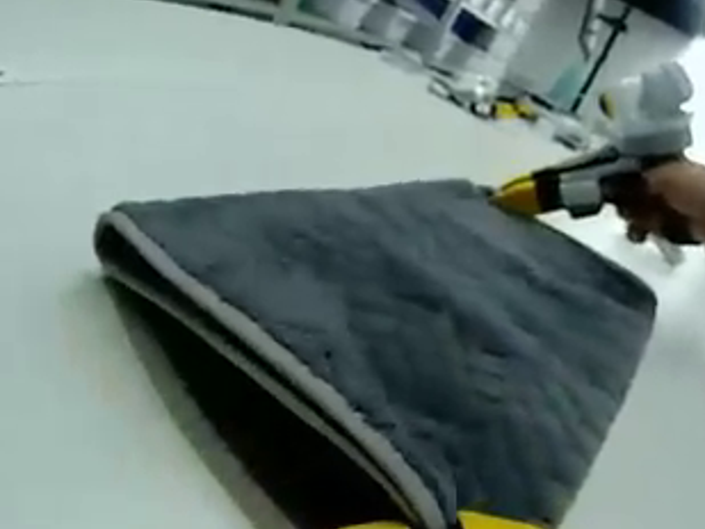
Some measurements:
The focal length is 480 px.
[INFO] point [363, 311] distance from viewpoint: 6.6 inches
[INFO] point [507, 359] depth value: 6.8 inches
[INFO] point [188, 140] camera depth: 12.2 inches
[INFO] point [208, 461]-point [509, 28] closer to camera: point [208, 461]
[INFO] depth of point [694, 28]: 157.2 inches
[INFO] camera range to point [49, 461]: 4.0 inches
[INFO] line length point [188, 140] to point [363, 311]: 8.3 inches
